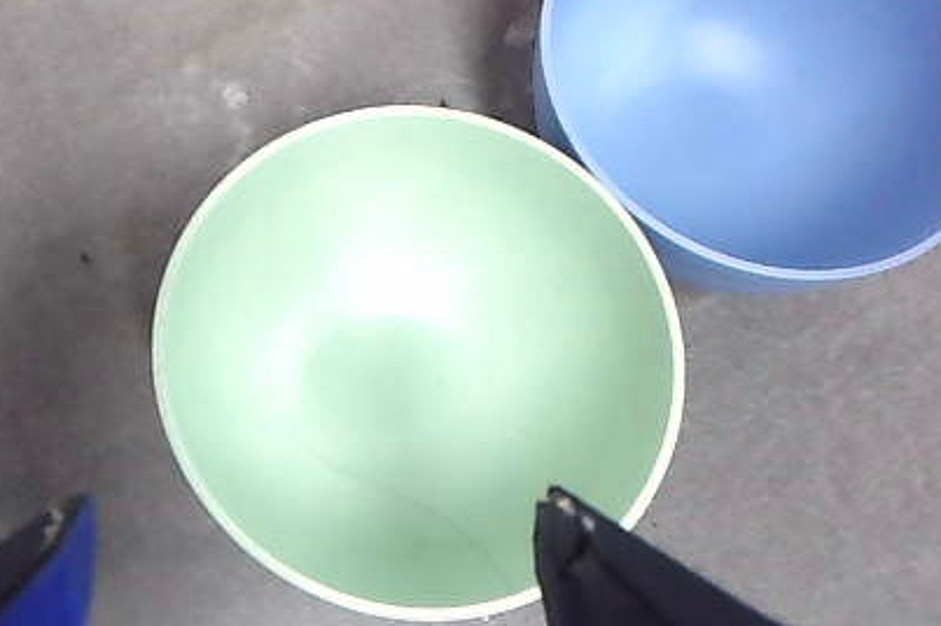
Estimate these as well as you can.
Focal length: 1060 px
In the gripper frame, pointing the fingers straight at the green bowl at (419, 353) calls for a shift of 3.5 centimetres to the right and 7.1 centimetres down.
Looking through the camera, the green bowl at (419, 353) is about 36.8 centimetres away.
